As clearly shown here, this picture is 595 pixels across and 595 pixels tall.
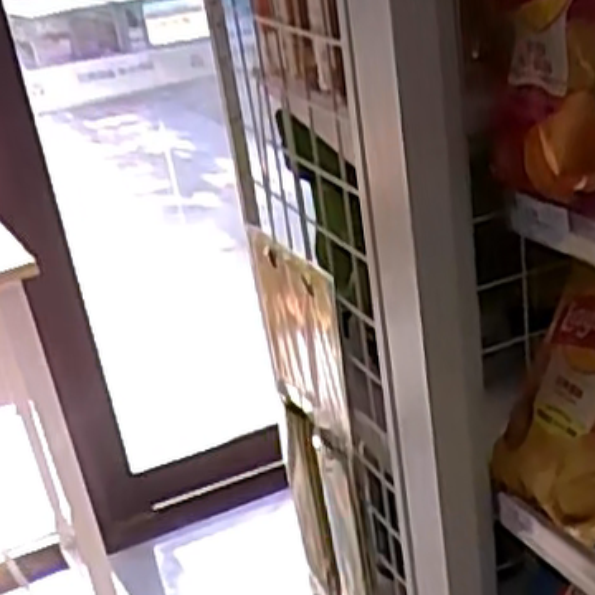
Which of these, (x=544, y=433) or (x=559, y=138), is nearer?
(x=559, y=138)

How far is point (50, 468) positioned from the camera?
100.60 inches

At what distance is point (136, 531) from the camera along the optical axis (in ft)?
9.116

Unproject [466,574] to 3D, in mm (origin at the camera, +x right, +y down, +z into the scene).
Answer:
(145, 240, 867)

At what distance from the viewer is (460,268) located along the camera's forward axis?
0.725 metres

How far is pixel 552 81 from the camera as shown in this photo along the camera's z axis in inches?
22.39

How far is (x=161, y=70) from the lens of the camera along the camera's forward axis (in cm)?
255.9

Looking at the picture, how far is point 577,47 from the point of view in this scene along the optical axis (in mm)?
532

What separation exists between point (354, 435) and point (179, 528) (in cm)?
188.6

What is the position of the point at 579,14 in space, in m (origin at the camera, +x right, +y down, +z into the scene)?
(0.143, -0.144, 0.522)

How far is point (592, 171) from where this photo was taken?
54.6 centimetres

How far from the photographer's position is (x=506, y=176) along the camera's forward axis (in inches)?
25.62

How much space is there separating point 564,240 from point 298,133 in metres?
0.319

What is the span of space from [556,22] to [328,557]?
2.113ft

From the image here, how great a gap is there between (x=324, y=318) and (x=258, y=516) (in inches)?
72.59

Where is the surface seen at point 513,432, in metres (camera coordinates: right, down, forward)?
(0.158, 0.099, 0.740)

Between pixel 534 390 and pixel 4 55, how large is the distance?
7.209ft

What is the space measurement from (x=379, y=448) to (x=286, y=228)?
0.210 metres

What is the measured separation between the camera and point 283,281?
3.152ft
